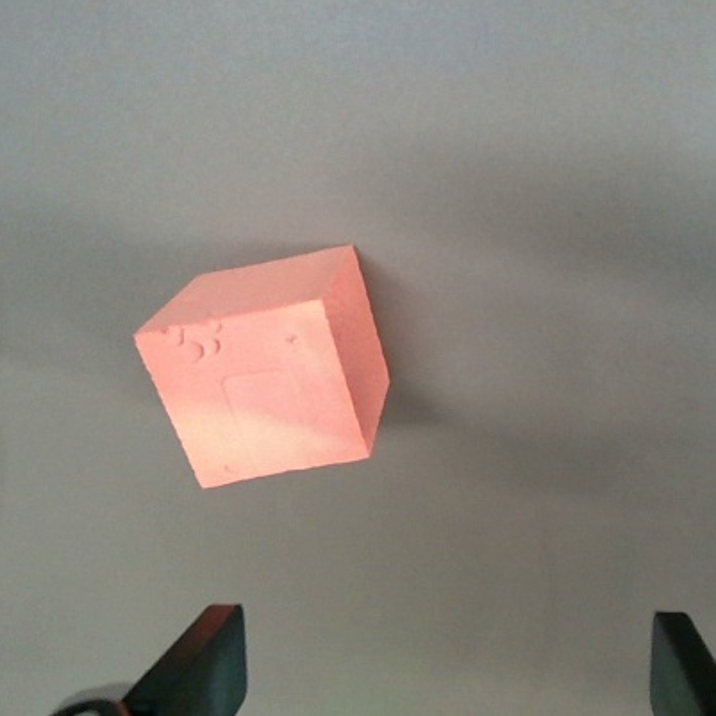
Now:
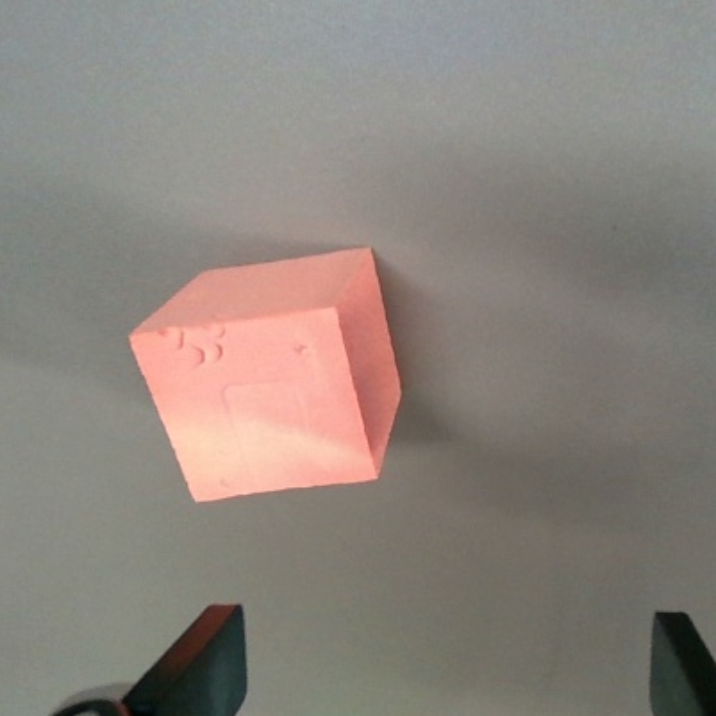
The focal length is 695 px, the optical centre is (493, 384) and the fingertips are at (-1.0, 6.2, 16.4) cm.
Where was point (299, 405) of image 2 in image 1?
[293, 392]
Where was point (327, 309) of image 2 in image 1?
[314, 302]
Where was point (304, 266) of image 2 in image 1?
[291, 265]
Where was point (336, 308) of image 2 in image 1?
[322, 300]
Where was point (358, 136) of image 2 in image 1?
[335, 142]
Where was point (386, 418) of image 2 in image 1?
[376, 403]
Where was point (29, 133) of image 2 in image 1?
[29, 154]
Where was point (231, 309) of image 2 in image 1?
[226, 307]
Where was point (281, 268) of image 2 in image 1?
[270, 268]
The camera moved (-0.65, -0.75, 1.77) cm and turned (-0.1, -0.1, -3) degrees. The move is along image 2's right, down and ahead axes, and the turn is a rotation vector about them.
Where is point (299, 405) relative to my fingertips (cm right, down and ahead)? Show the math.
Same point in image 1: (293, 392)
Lens distortion: small
Without the rotation = (293, 392) rotated by (0.1, 0.1, 3) degrees = (294, 380)
Parallax in y = 380 - 405 = -25 px
Pixels from centre = 380 - 384 = -4 px
Depth = (focal length * move down - pixels from centre * move ahead) / parallax = (695 * (-0.75) - (-4) * 1.77) / (-25) = (-521.25 - (-7.08)) / (-25) = -514.17 / (-25) = 20.6 cm
Right of the camera = (x - centre x) * depth / focal length = (299 - 493) * 20.6 / 695 = -5.8 cm
Down from the camera = (y - centre y) * depth / focal length = (405 - 384) * 20.6 / 695 = 0.6 cm
Offset = (right, down, depth) - fingertips = (-5.8, 0.6, 20.6) - (-1.0, 6.2, 16.4) = (-4.8, -5.6, 4.2) cm
Between the fingers? no
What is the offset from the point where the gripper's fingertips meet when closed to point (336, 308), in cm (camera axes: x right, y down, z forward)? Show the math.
Same point in image 1: (322, 300)
Lens distortion: small
Without the rotation = (322, 300) rotated by (0.1, 0.1, 3) degrees = (328, 290)
Parallax in y = 290 - 308 = -18 px
Pixels from centre = 290 - 384 = -94 px
Depth = (focal length * move down - pixels from centre * move ahead) / parallax = (695 * (-0.75) - (-94) * 1.77) / (-18) = (-521.25 - (-166.38)) / (-18) = -354.87 / (-18) = 19.7 cm
Right of the camera = (x - centre x) * depth / focal length = (336 - 493) * 19.7 / 695 = -4.5 cm
Down from the camera = (y - centre y) * depth / focal length = (308 - 384) * 19.7 / 695 = -2.2 cm
Offset = (right, down, depth) - fingertips = (-4.5, -2.2, 19.7) - (-1.0, 6.2, 16.4) = (-3.5, -8.4, 3.3) cm
Between the fingers? no
